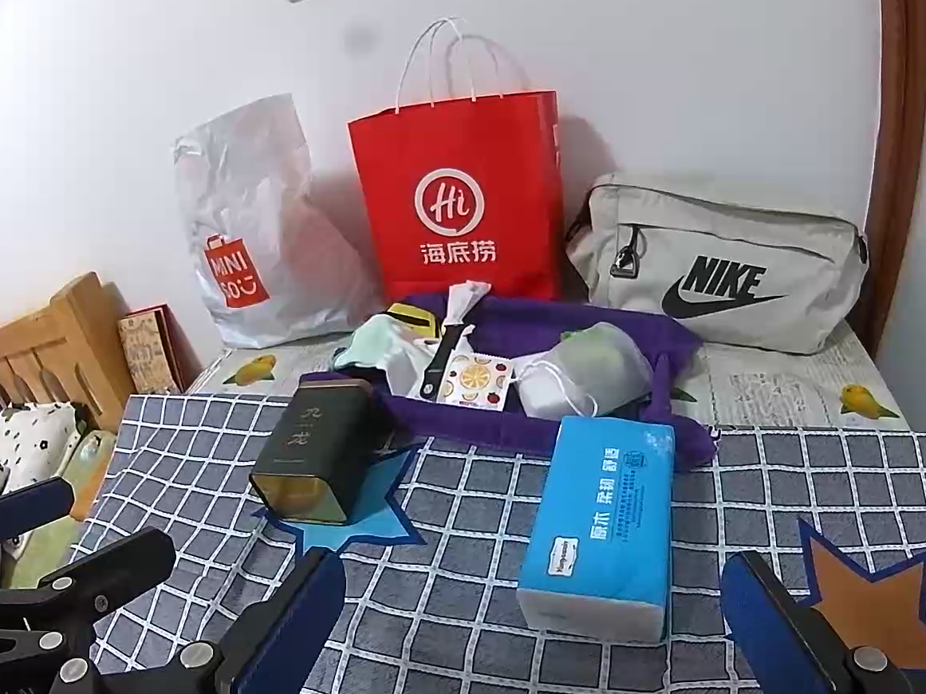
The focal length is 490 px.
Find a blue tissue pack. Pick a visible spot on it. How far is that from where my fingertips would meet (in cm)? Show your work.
Where the fingertips would meet: at (537, 552), depth ≈ 12.9 cm
Blue tissue pack: at (596, 560), depth ≈ 28.0 cm
Ahead = object depth - fingertip depth = 28.0 - 12.9 = 15.1 cm
Right of the fingertips ≈ 3.6 cm
Down from the fingertips ≈ 4.8 cm
Straight-line distance = √(ahead² + right² + down²) = √(15.1² + 3.6² + 4.8²) = 16.2 cm
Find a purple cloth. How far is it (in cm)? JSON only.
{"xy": [507, 326], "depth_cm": 58.5}
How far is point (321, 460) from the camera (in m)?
0.356
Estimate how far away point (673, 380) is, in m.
0.487
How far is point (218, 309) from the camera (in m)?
0.566
